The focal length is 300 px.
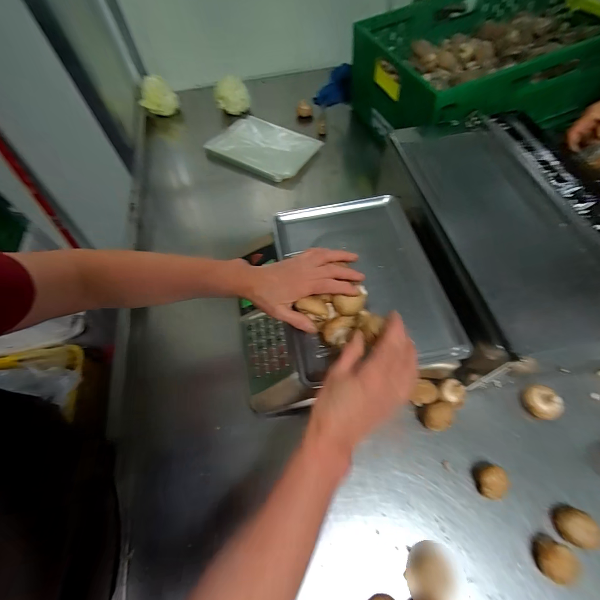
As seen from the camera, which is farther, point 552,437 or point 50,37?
point 50,37

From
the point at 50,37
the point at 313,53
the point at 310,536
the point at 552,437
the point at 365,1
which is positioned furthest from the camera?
the point at 313,53

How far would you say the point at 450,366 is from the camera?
462 millimetres

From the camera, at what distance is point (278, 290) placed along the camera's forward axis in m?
0.412

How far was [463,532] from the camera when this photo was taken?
1.355ft

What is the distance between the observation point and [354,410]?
0.985 ft

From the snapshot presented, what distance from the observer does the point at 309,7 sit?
1.291m

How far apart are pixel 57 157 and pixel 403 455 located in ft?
4.232

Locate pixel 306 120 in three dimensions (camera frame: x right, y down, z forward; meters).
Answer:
(0.021, -0.607, 1.024)

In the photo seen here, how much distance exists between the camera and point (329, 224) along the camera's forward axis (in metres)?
0.585

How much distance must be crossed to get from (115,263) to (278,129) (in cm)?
77.8

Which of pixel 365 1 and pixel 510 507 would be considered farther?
pixel 365 1

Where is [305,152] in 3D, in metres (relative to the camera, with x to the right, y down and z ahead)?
(0.016, -0.425, 0.873)

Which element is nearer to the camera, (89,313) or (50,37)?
(50,37)

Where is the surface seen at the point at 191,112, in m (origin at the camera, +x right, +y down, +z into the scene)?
(-0.397, -0.691, 1.111)

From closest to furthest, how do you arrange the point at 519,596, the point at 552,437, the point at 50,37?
the point at 519,596, the point at 552,437, the point at 50,37

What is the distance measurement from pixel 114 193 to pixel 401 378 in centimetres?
119.9

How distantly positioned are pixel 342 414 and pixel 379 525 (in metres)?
0.245

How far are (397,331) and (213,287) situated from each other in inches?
9.98

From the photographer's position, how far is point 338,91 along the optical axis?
1085mm

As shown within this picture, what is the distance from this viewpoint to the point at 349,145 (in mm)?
989

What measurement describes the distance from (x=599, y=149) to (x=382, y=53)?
1.834 feet

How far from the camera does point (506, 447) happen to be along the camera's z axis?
0.471 meters
